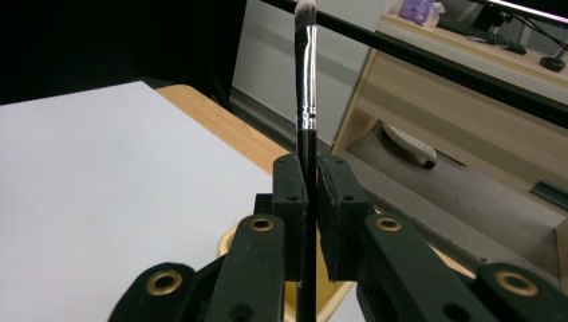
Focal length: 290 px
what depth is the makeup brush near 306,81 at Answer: 9.1 centimeters
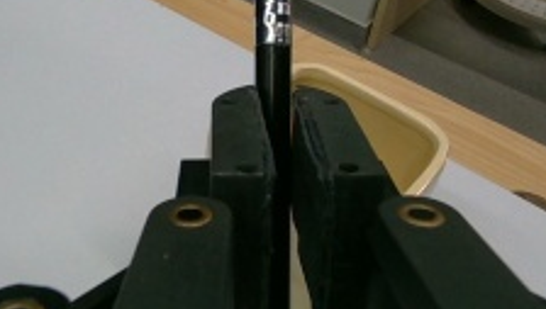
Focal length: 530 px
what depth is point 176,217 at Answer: 6.9 centimeters
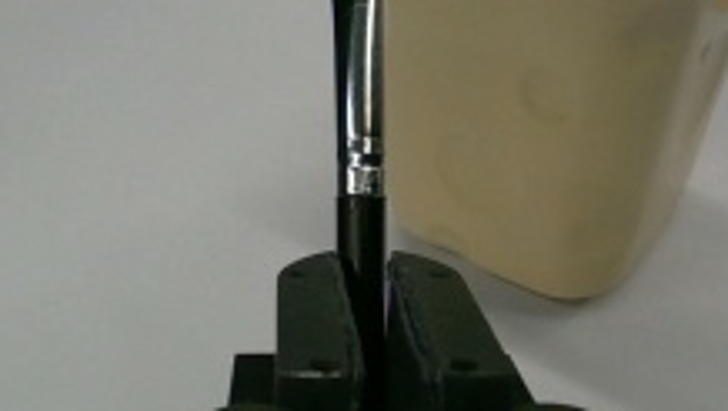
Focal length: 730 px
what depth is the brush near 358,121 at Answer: 9.1 centimeters
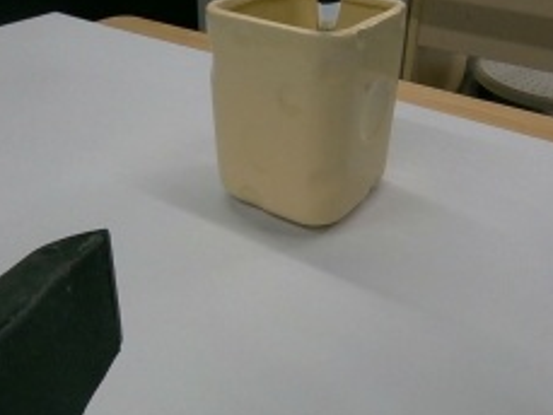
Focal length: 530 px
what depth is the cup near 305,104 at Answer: 24.0 centimeters
